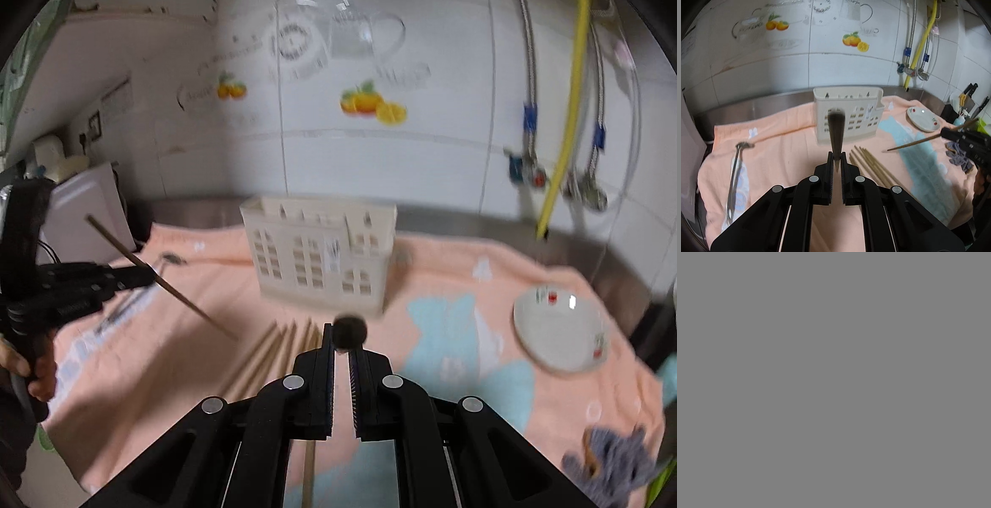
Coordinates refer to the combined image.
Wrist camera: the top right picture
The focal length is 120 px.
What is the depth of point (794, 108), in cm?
33.9
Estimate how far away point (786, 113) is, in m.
0.331
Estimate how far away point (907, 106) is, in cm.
51.0
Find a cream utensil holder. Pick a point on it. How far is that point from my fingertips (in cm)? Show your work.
Where the fingertips would meet: at (836, 156), depth: about 13.1 cm
Cream utensil holder: at (855, 118), depth: about 29.5 cm
Ahead = object depth - fingertip depth = 29.5 - 13.1 = 16.4 cm
Right of the fingertips: about 4.5 cm
Down from the fingertips: about -5.2 cm
Straight-line distance = sqrt(ahead^2 + right^2 + down^2) = sqrt(16.4^2 + 4.5^2 + (-5.2)^2) = 17.8 cm
